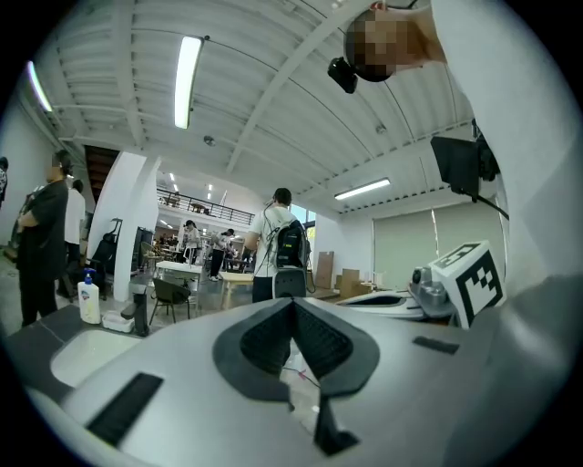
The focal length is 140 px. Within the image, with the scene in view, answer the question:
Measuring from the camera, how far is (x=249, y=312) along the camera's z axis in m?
0.080

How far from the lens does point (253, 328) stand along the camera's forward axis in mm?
64

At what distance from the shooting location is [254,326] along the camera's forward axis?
0.065 meters

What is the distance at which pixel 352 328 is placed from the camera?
0.203 feet

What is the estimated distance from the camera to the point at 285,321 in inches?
3.58

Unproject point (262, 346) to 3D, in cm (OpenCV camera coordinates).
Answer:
(-1.8, 7.0, 6.9)

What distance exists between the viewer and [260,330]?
0.226ft

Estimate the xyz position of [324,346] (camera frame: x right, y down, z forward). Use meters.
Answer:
(0.020, 0.070, 0.068)

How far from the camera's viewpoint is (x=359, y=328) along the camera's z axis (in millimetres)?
61

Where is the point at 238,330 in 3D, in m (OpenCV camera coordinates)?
(-0.028, 0.052, 0.060)

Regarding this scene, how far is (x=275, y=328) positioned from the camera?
3.19 inches

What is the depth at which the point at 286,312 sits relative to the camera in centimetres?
9.3
